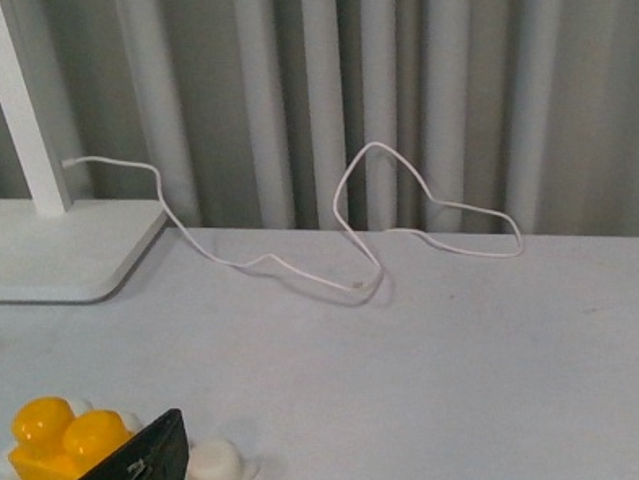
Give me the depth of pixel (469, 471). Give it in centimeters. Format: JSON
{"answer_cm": 33.8}
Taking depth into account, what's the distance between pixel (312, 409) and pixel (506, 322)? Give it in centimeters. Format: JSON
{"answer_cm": 15.8}
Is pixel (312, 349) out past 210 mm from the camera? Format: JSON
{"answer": true}
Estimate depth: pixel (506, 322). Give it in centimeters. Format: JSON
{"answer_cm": 45.4}
